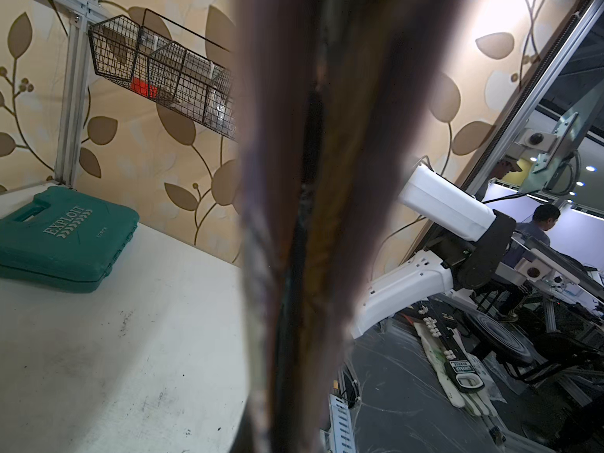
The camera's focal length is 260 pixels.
lens-to-spot at pixel x=16, y=403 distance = 0.274m.
the spot at pixel x=520, y=40 range from camera = 0.624m.
range to the spot at pixel x=441, y=165 = 0.711m.
